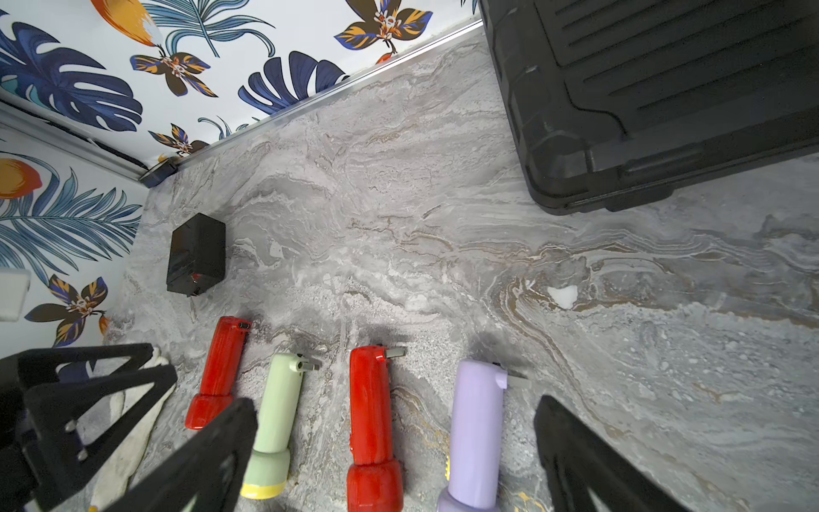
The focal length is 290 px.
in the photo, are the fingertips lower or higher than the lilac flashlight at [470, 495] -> In the photo, the fingertips appear higher than the lilac flashlight at [470, 495].
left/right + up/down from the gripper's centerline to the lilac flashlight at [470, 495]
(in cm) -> To point right at the lilac flashlight at [470, 495], I need to shift 5.1 cm right and 14.5 cm down.
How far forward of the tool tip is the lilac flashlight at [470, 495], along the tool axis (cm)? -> The axial distance from the jaws to the lilac flashlight at [470, 495] is 4.6 cm.
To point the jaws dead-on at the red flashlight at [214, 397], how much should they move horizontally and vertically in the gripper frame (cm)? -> The sideways and vertical offset from the gripper's axis to the red flashlight at [214, 397] is 22.0 cm left and 21.2 cm down.
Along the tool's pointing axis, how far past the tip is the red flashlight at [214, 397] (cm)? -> Depth-wise, along the approach, the red flashlight at [214, 397] lies in front of the fingers by 17.0 cm.
